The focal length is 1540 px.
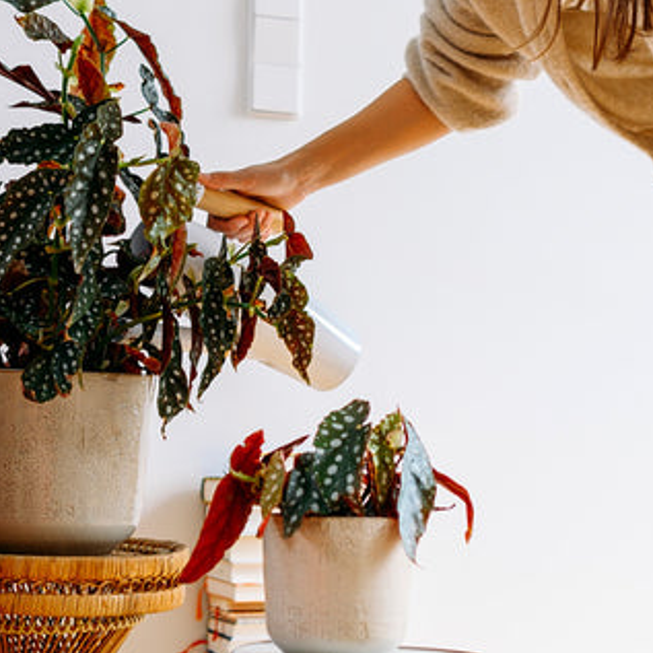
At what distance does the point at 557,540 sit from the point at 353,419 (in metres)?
1.25

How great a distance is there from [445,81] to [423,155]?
638 mm

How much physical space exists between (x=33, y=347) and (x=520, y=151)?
1.18 meters

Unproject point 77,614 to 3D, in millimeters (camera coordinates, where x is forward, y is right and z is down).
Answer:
(1484, -239, 276)

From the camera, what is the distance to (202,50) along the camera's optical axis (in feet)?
7.56

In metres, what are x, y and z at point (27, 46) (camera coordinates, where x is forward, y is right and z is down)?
(2.21, -0.43, -0.40)

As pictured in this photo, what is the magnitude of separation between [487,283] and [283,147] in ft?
1.32

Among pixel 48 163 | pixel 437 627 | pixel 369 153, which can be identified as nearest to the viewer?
pixel 48 163

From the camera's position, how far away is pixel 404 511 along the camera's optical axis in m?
1.29

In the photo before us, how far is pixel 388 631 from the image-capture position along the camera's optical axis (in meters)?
1.32

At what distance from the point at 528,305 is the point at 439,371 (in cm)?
19

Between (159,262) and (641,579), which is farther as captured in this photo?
(641,579)

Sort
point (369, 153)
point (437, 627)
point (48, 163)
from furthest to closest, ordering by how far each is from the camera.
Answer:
point (437, 627) → point (369, 153) → point (48, 163)

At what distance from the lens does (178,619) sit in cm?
227

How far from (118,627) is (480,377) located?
105cm

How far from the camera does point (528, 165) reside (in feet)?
8.24

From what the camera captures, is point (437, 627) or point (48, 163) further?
point (437, 627)

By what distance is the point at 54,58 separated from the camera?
2.20 m

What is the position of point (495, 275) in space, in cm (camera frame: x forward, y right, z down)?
(248, 27, -8)

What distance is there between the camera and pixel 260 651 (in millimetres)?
1373

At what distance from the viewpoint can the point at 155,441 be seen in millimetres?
2249

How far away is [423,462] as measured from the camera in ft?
4.32

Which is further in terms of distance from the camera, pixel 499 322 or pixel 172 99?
pixel 499 322
